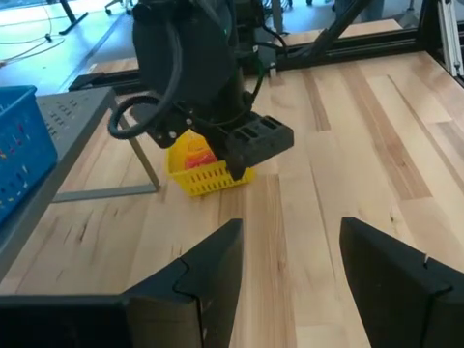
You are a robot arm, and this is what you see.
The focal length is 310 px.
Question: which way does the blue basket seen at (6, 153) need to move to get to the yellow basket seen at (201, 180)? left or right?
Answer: Right.

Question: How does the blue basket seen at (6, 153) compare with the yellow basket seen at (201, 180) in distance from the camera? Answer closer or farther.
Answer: Closer.

